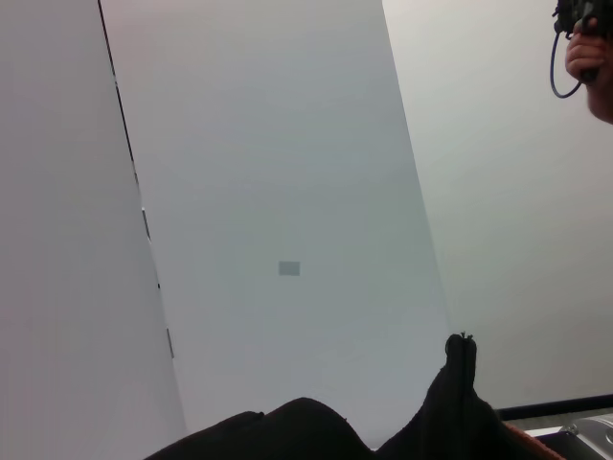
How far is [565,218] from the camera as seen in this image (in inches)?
60.20

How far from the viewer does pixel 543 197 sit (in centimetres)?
153.5

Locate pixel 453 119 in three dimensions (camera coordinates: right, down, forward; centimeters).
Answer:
(40.4, -30.0, 154.8)

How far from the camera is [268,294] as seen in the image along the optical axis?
0.853 metres

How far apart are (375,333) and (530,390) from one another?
0.926 meters

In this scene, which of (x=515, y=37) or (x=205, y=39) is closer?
(x=205, y=39)

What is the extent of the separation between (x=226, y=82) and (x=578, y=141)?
1053mm

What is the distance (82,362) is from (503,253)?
1180 millimetres

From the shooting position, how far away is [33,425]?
60.1 centimetres

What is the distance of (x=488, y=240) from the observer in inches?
61.51

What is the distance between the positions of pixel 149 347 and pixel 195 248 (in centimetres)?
15.5

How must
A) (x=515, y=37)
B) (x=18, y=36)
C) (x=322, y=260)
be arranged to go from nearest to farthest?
(x=18, y=36)
(x=322, y=260)
(x=515, y=37)

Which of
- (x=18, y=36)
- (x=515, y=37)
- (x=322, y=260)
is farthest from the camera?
(x=515, y=37)

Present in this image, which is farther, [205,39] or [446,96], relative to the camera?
[446,96]

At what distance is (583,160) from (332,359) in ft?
3.379

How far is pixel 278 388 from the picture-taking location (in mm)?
852

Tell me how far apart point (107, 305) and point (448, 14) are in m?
1.216

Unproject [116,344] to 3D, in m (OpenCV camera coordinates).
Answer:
(-0.238, 0.145, 0.761)

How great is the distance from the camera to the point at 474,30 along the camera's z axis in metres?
1.544

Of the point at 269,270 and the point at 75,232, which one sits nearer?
the point at 75,232

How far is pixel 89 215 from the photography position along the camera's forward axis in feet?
2.501

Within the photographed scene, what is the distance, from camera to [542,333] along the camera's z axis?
1550mm

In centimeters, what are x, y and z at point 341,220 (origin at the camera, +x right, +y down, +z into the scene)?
(5.9, -1.7, 83.7)
